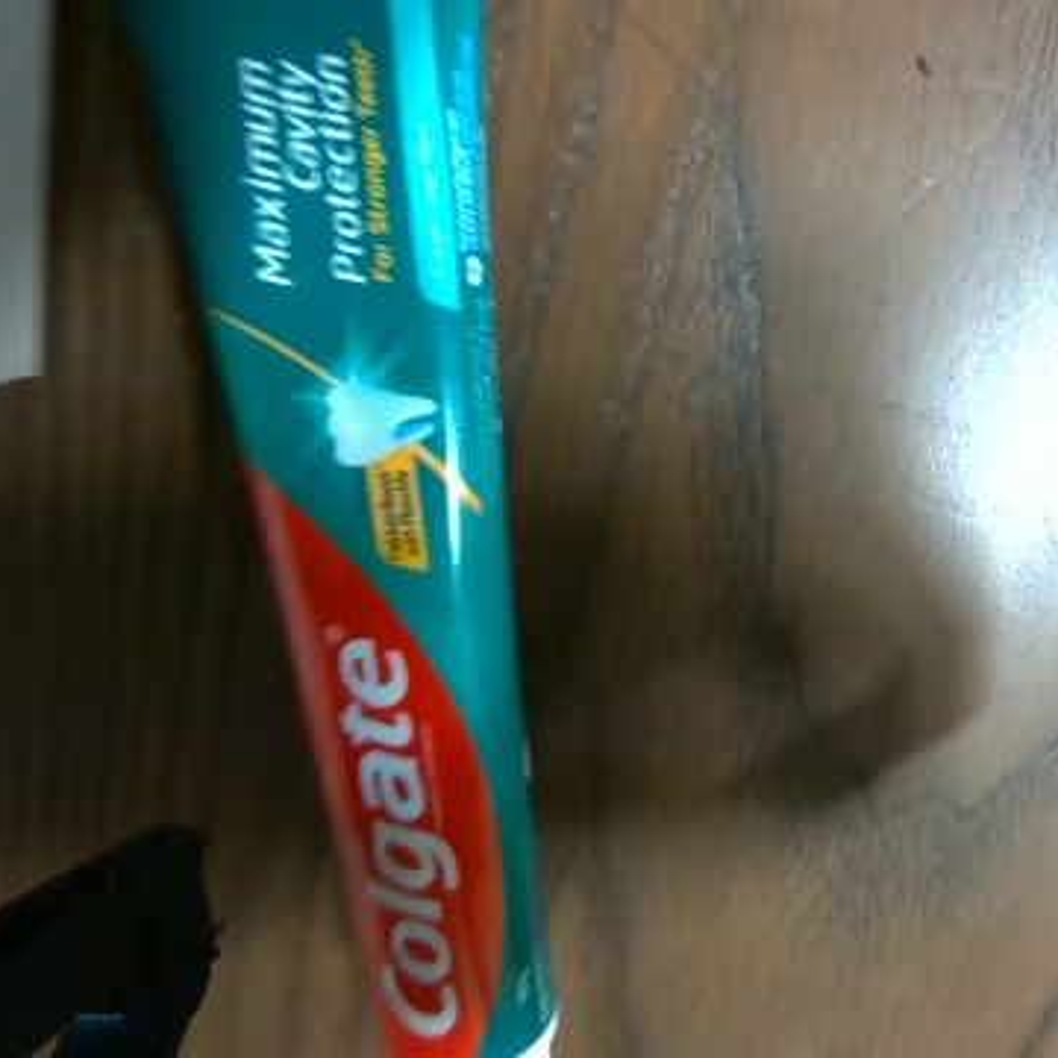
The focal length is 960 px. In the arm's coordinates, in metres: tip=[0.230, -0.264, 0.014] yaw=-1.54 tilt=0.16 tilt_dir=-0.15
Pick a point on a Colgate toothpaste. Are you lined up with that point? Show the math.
Colgate toothpaste: pixel (312, 89)
Going straight down, the gripper lands at: (637, 747)
Gap right in the picture ≈ -0.030 m
Gap up in the picture ≈ 0.073 m
Picture right, in the arm's axes = (cos(yaw), sin(yaw)) = (cos(-1.54), sin(-1.54)) = (0.031, -1.000)
Picture up, in the arm's axes = (-sin(yaw), cos(yaw)) = (1.000, 0.031)
Move = gap right × picture right + gap up × picture up = -0.030 × (0.031, -1.000) + 0.073 × (1.000, 0.031) = (0.072, 0.032) m
Target = tip + move = (0.230, -0.264) + (0.072, 0.032) = (0.302, -0.232) m
Distance to move = √(0.072² + 0.032²) = 0.079 m
Lined up (within 0.02 m)? 0.079 ≥ 0.02, so no
